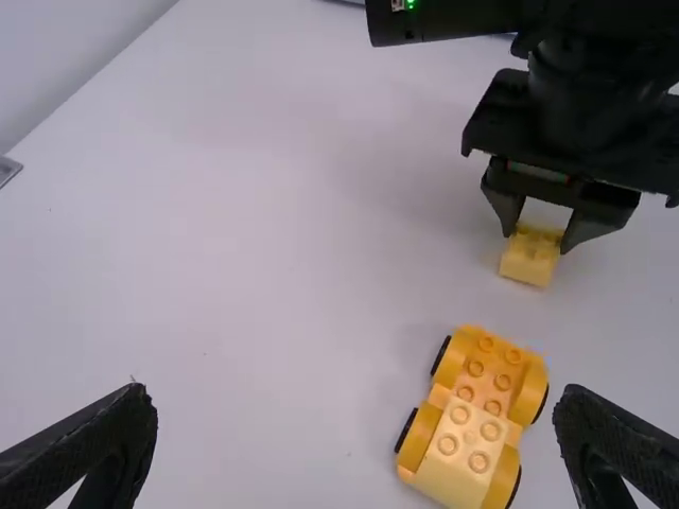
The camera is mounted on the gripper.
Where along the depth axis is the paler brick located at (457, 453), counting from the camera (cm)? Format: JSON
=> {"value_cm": 20}
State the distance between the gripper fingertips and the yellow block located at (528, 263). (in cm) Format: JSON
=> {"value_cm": 21}
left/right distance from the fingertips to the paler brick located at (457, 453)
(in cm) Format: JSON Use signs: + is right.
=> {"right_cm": 5}
